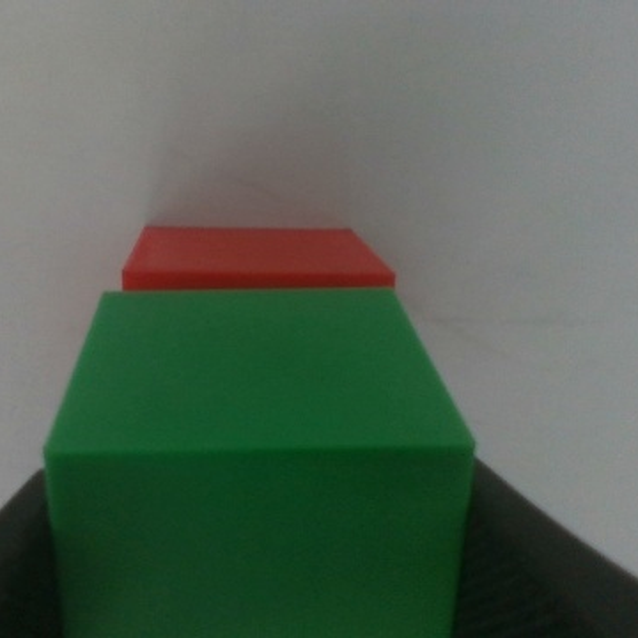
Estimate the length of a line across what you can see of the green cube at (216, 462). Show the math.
Actual size ≈ 5.1 cm
Edges: (45, 462), (474, 462)
Size in pixels = 474 - 45 = 429 px
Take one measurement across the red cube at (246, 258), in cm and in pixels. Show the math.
Actual size ≈ 5.3 cm
Edges: (128, 258), (381, 258)
Size in pixels = 381 - 128 = 253 px
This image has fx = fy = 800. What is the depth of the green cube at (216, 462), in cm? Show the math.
Distance from the camera = focal length * actual size / size in pixels = 800 * 5.1 / 429 = 9.5 cm
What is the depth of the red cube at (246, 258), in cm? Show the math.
Distance from the camera = focal length * actual size / size in pixels = 800 * 5.3 / 253 = 16.8 cm
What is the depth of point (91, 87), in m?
0.181
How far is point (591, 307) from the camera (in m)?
0.202
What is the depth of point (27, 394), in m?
0.199
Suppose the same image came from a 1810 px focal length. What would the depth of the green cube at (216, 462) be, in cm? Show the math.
Distance from the camera = focal length * actual size / size in pixels = 1810 * 5.1 / 429 = 21.5 cm
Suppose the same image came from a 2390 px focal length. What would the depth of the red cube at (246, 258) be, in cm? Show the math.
Distance from the camera = focal length * actual size / size in pixels = 2390 * 5.3 / 253 = 50.1 cm
